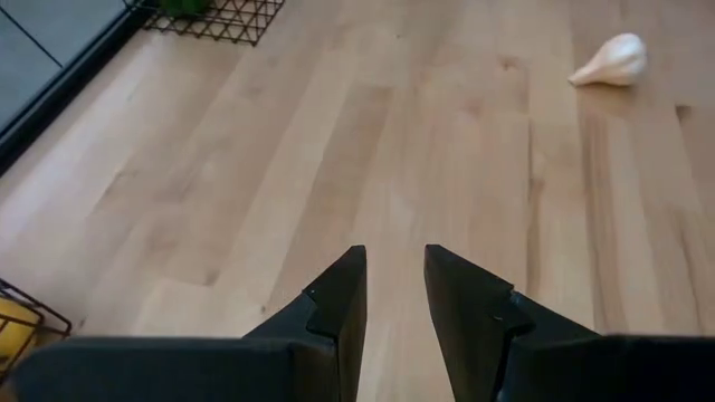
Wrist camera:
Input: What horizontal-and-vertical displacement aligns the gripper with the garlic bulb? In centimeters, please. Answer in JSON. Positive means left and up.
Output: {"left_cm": -24.2, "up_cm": 6.2}
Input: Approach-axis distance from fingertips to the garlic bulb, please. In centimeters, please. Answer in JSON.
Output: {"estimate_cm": 28.6}
